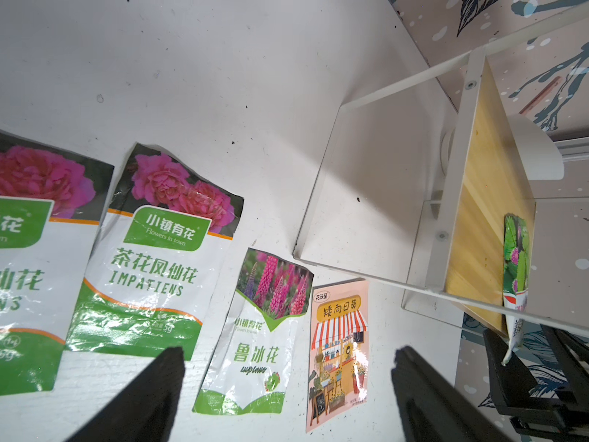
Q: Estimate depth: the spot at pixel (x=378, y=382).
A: I'd say 42.2 centimetres.
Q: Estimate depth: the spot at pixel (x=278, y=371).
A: I'd say 28.5 centimetres.
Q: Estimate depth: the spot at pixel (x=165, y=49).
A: I'd say 20.2 centimetres.
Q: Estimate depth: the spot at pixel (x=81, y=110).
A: I'd say 17.0 centimetres.
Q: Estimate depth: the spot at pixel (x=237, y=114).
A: I'd say 24.5 centimetres.
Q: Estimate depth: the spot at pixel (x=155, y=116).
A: I'd say 20.0 centimetres.
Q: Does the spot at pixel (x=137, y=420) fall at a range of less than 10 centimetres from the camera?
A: yes
